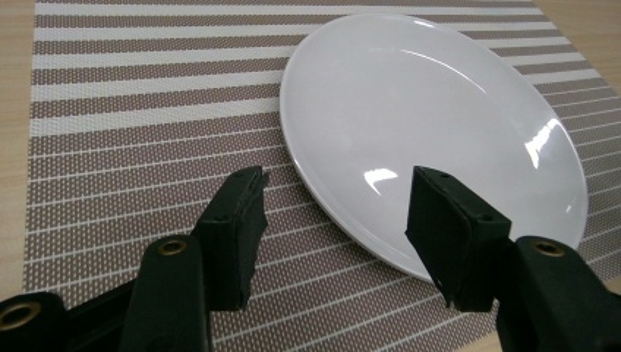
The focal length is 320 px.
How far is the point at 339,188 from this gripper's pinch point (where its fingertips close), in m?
0.055

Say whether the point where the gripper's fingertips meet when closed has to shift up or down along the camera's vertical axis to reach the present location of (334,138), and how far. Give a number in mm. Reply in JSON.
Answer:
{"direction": "up", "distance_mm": 30}

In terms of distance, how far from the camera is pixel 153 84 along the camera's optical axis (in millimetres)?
185

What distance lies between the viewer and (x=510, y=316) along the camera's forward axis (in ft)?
0.218

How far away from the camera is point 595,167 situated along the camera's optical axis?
239 millimetres

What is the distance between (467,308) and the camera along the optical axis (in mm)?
75

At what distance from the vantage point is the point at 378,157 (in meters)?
0.191

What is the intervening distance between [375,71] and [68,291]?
0.214 metres

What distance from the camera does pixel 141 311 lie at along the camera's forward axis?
0.051 meters

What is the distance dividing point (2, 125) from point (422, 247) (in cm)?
19.9

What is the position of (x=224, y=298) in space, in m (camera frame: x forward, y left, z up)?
(0.075, 0.020, -0.029)

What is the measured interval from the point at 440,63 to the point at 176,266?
24.7cm

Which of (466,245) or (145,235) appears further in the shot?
(145,235)

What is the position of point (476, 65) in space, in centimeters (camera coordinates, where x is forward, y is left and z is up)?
(24.6, -12.9, 8.7)

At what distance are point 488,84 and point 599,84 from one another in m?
0.147

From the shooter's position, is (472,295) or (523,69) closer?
(472,295)

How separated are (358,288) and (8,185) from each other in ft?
0.552

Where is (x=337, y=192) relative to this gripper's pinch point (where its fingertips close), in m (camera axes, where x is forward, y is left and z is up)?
(0.051, -0.004, -0.001)

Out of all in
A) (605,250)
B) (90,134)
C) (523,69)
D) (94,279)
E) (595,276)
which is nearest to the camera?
(595,276)

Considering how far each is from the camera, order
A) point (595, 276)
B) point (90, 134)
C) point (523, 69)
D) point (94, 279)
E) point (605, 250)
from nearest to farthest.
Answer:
point (595, 276) < point (94, 279) < point (90, 134) < point (605, 250) < point (523, 69)

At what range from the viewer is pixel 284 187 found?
6.81 inches

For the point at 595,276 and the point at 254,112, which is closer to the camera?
the point at 595,276

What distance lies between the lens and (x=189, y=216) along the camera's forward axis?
15.4 centimetres

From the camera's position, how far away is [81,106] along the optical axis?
0.169 m

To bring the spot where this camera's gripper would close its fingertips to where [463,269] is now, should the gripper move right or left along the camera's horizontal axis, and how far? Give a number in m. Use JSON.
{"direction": "right", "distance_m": 0.026}

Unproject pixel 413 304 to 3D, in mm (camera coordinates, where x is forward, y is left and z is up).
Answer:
(158, -51, -64)

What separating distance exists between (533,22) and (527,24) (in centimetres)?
1.1
